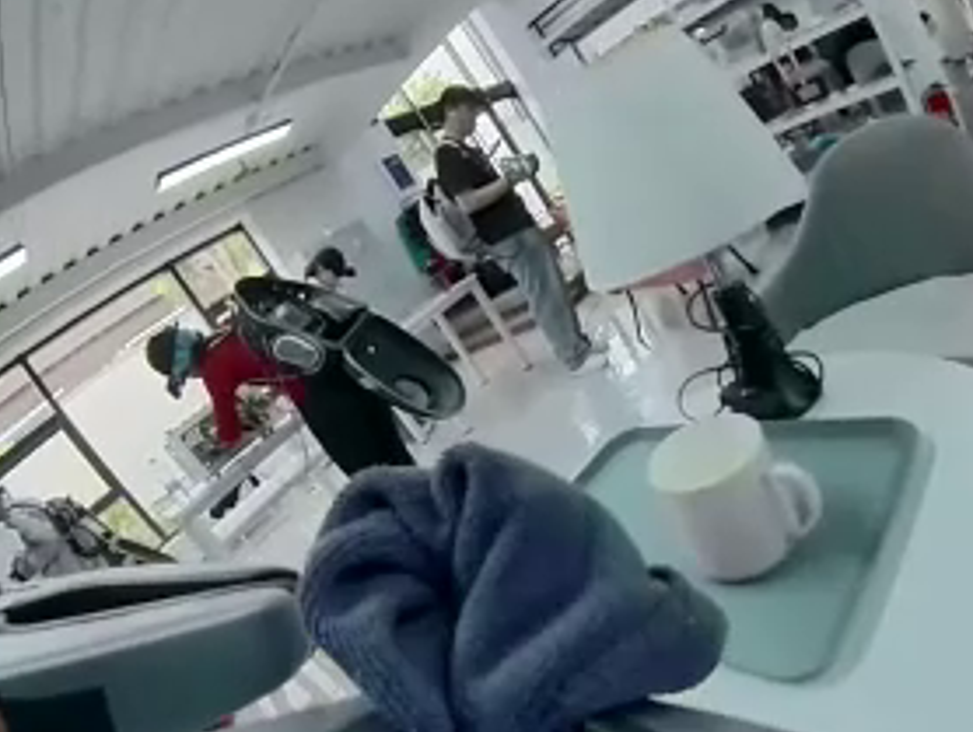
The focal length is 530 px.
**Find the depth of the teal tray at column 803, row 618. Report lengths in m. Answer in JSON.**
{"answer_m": 0.288}

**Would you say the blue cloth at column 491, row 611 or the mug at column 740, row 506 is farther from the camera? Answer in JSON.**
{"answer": "mug"}

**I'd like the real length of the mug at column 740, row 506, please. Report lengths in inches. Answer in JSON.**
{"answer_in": 4.4}

